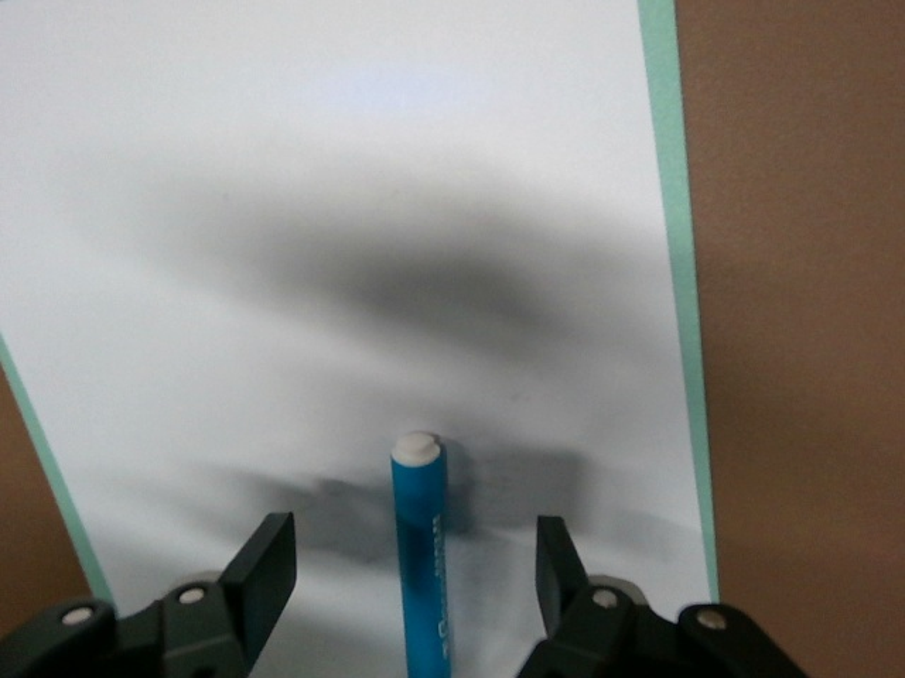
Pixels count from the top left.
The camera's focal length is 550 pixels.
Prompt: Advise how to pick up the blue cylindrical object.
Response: Close the jaws gently around its barrel.

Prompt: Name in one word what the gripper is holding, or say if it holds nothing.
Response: Nothing

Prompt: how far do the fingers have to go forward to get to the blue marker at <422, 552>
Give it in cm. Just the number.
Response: 1

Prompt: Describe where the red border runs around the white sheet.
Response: The border along the sides of the white sheet is green, not red.

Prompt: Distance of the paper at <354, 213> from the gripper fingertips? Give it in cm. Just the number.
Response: 10

